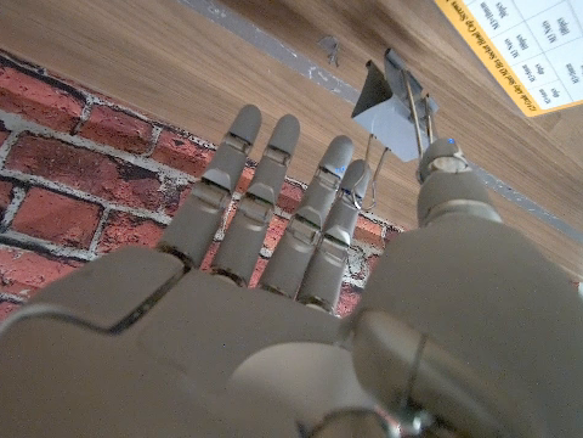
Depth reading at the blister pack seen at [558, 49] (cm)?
13.7cm
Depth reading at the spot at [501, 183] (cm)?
30.7cm
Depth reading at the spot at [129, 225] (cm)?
37.9cm
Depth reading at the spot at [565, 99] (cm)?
16.2cm
